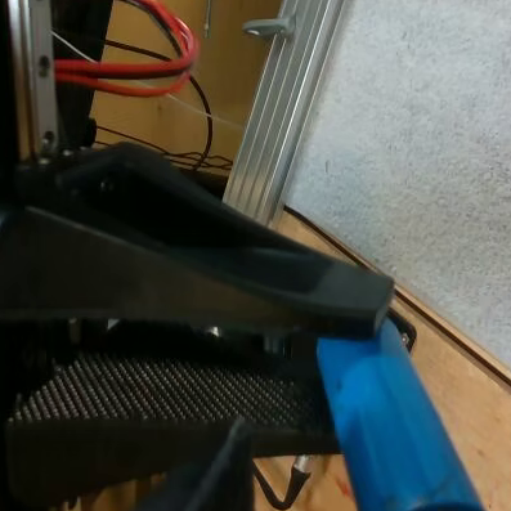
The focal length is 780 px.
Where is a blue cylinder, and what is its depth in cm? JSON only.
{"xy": [413, 488], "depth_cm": 11.1}
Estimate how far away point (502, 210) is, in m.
0.466
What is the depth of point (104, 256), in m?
0.142
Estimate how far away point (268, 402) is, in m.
0.162
